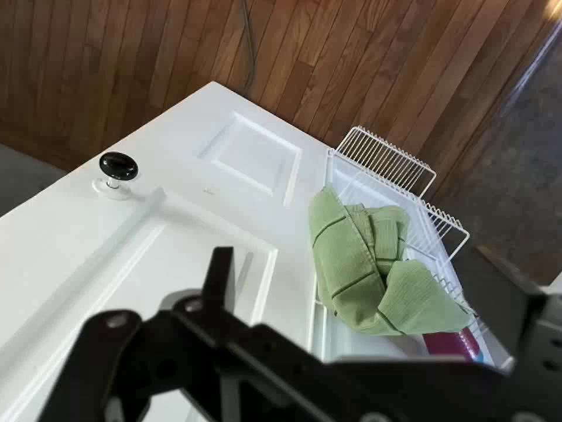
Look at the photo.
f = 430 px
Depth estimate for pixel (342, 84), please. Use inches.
49.2 in
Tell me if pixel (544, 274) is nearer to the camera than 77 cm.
no
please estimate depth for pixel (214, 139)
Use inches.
37.3 in
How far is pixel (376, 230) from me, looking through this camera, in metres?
0.581 m
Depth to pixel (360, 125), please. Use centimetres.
128.7 cm
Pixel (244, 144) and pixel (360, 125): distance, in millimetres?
440 mm
